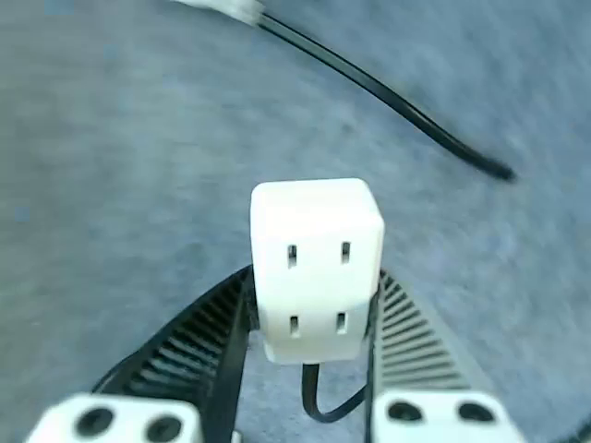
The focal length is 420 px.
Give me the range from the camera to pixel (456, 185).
18.9cm
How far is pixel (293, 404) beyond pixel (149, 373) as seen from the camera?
17.0cm
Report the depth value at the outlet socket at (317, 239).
10.7cm
